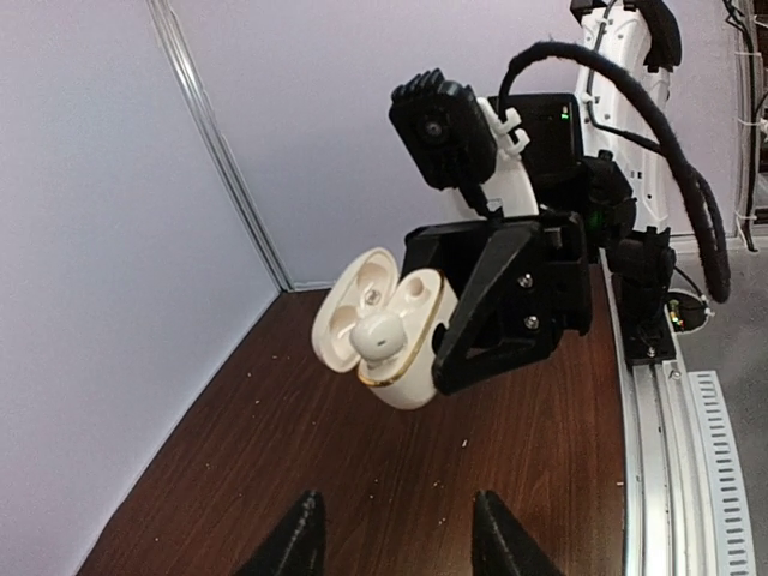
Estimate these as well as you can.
How far is the white earbud at (377, 336) beyond where the jaws currently end, along the gripper axis? Answer: The forward offset of the white earbud at (377, 336) from the gripper's fingertips along the gripper's pointing direction is 0.050 m.
How far does the arm still need to advance before the fingertips are even with the white charging case at (369, 288)? Answer: The approach depth from the fingertips to the white charging case at (369, 288) is about 0.084 m.
up/down in my cam frame to face the white charging case at (369, 288) Answer: For the jaws to point directly at the white charging case at (369, 288), the camera frame direction is up.
Exercise: find the lateral displacement from the fingertips to the white earbud at (377, 336). Answer: The lateral move that lines the hand up with the white earbud at (377, 336) is 0.007 m to the left.
